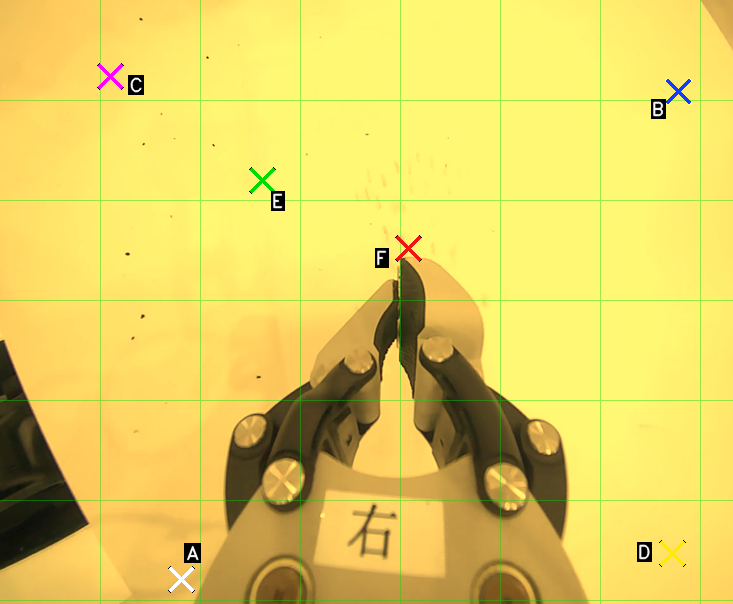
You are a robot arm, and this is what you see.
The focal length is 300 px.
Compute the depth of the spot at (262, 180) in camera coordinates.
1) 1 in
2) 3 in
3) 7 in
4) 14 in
3)
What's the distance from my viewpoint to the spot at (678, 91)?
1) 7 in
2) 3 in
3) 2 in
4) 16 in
1)
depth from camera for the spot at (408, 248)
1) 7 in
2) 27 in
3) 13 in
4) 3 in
1)
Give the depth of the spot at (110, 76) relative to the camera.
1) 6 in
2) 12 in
1)
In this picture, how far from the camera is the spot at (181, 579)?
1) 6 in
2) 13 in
1)
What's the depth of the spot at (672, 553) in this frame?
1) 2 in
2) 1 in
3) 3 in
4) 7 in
4)
